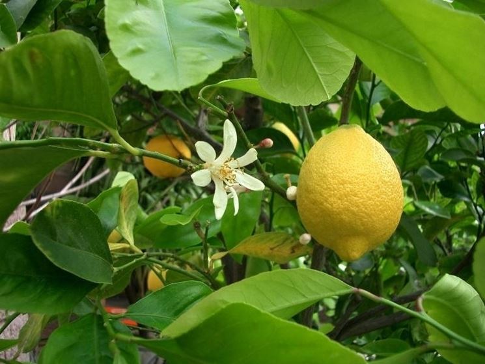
Before I do anything, I need to know how wide the ripe lemon at <349, 193> is.
1) 3.8 centimeters
2) 16.5 centimeters
3) 10.1 centimeters
4) 6.2 centimeters
4) 6.2 centimeters
How long does the green leaf at <265, 295> measure from end to end?
1) 31.0 centimeters
2) 17.4 centimeters
3) 9.7 centimeters
3) 9.7 centimeters
Would you say the white flower is wider than 9 centimeters?
1) No
2) Yes
1) No
I'd like the distance from the camera to the white flower.
1) 100.2 centimeters
2) 188.6 centimeters
3) 53.2 centimeters
4) 355.0 centimeters
3) 53.2 centimeters
